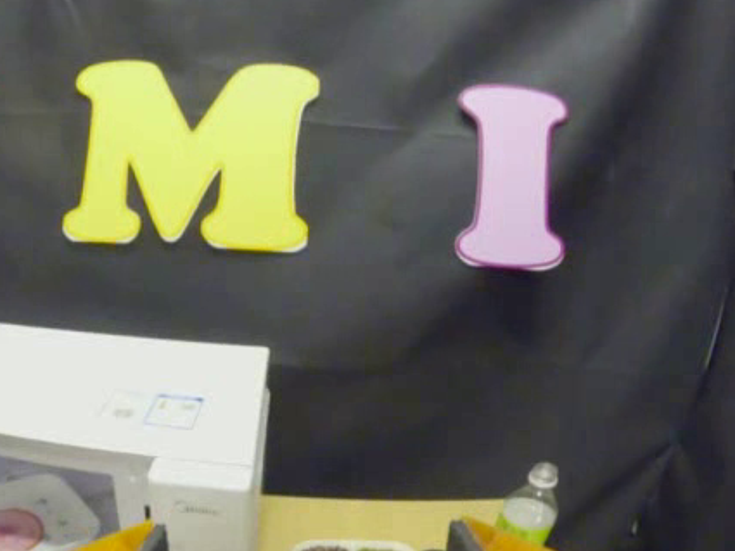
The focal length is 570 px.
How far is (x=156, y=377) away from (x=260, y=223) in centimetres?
33.1

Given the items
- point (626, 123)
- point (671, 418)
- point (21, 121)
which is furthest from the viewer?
point (671, 418)

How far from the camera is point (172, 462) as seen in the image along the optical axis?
0.38 metres

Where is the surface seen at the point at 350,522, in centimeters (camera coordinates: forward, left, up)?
(68.4, 1.4, -38.1)

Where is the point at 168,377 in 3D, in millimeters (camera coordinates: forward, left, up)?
(545, 209, -121)

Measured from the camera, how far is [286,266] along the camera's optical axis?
2.633 feet

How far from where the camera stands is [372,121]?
79.0 centimetres

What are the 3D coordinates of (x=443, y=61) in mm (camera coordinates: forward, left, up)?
(781, -125, 371)

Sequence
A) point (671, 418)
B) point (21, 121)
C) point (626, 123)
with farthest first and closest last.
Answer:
1. point (671, 418)
2. point (626, 123)
3. point (21, 121)

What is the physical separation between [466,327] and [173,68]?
2.060ft

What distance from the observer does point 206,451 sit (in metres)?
0.41

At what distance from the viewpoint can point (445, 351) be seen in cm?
85.6

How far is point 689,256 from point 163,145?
2.937ft

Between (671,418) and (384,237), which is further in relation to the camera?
(671,418)

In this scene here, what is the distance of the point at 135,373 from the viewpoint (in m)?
0.54

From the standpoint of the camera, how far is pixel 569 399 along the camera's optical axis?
0.90m

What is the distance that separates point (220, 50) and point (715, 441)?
114.0 centimetres

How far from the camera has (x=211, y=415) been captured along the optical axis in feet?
1.56

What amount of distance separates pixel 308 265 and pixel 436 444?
40.6cm

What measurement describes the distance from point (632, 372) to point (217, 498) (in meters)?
0.80

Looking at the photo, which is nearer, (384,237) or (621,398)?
(384,237)

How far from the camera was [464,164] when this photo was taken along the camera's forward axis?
0.81 meters
